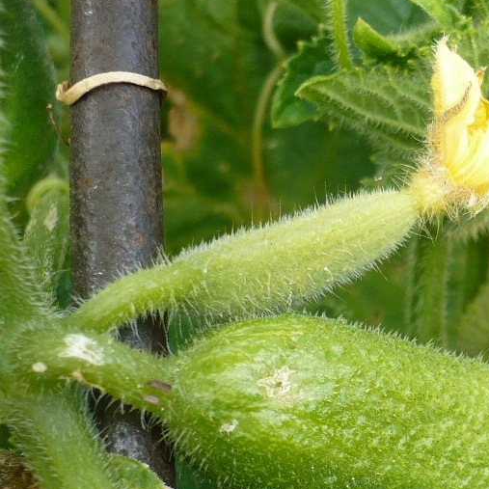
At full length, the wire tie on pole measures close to 0.7 inches.
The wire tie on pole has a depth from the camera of 9.9 inches.
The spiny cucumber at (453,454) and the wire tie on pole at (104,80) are 3.4 inches apart.
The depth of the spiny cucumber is 9.9 inches.
